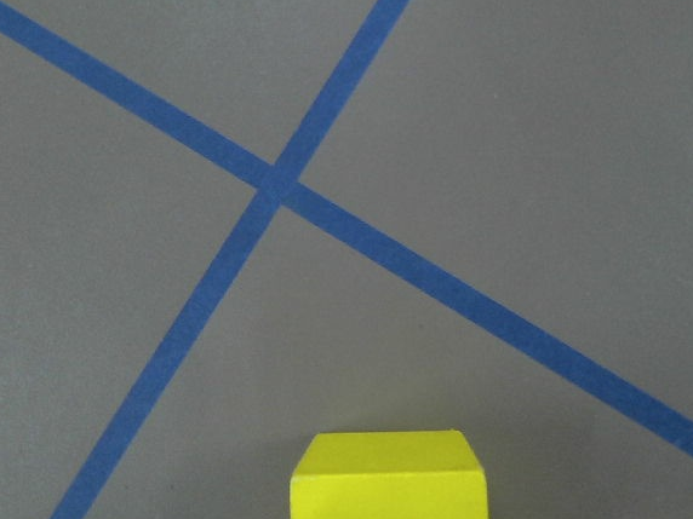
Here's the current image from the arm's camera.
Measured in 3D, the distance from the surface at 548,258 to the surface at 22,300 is 18.4cm.
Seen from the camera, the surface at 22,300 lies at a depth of 20.1cm.
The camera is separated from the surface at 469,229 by 19.2cm.
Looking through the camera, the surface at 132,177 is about 20.2cm away.
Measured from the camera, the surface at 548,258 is 18.9cm away.
